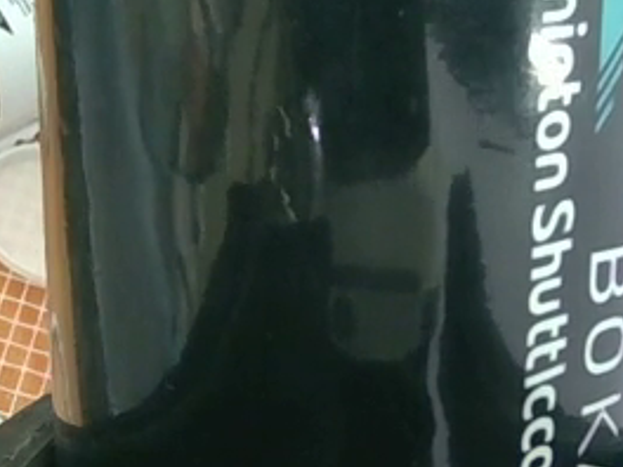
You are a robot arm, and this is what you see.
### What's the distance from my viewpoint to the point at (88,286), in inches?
3.8 inches

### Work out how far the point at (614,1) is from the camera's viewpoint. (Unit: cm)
8.9 centimetres

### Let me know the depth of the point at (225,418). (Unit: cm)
9.0 centimetres

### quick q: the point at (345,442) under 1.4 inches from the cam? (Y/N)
N

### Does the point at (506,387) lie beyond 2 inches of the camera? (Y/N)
Y

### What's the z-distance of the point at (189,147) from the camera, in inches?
3.4 inches

